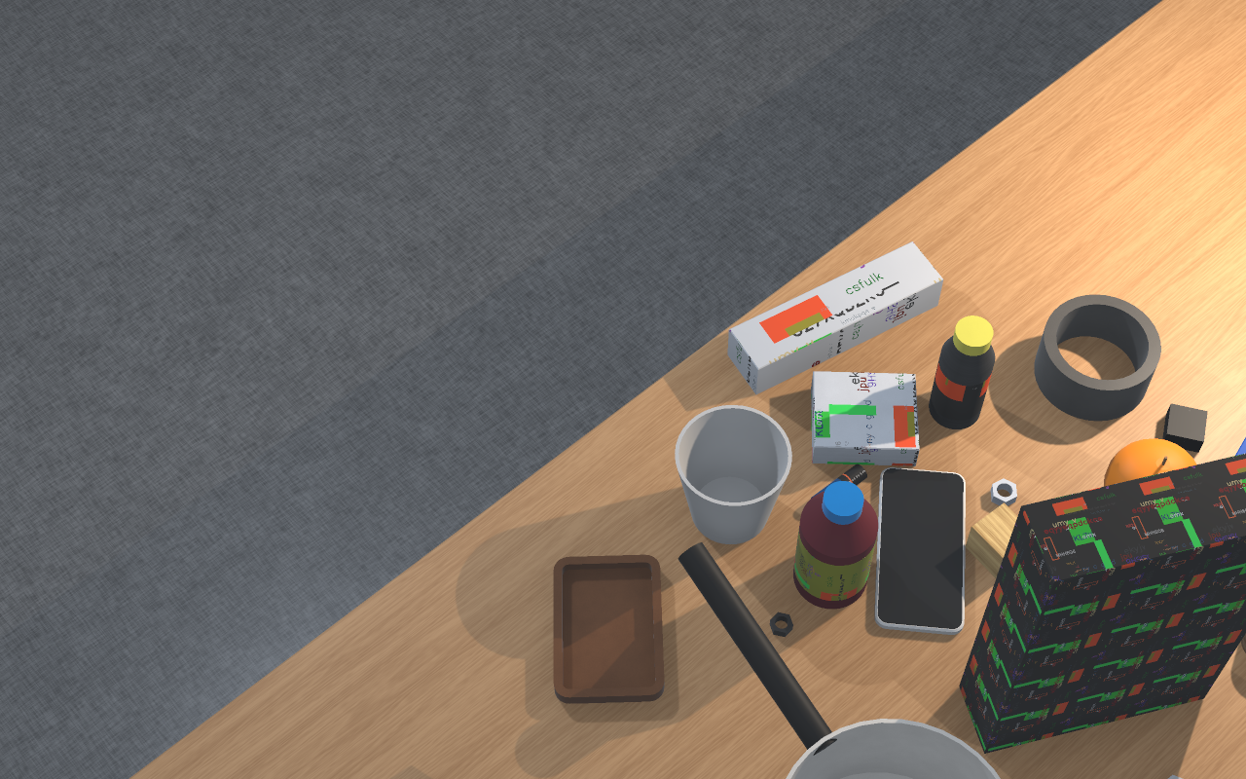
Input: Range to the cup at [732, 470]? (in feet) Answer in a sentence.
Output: The cup at [732, 470] is at a depth of 4.9 ft.
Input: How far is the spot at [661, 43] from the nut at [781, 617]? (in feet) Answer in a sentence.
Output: The 3D distance between the spot at [661, 43] and the nut at [781, 617] comes to 5.7 ft.
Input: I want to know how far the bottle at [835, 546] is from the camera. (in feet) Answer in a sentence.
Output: The image puts the bottle at [835, 546] at a depth of 4.4 ft.
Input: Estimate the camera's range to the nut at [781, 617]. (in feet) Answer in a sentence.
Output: The nut at [781, 617] is at a depth of 4.7 ft.
